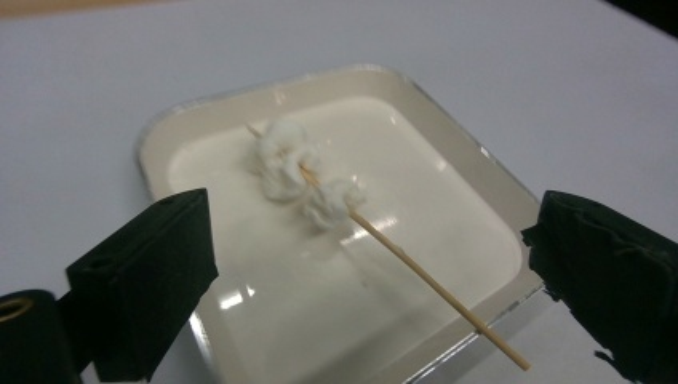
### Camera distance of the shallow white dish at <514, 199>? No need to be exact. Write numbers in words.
Seventeen centimetres

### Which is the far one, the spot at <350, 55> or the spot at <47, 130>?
The spot at <350, 55>

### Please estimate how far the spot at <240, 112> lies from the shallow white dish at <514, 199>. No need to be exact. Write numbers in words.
Fourteen centimetres

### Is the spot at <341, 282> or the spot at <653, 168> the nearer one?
The spot at <341, 282>

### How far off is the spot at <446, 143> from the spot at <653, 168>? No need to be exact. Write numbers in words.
Fourteen centimetres

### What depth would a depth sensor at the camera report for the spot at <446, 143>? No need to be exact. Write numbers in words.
Nineteen centimetres

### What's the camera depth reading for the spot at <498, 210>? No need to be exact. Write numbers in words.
Seventeen centimetres

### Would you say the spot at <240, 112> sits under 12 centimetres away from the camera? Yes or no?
No

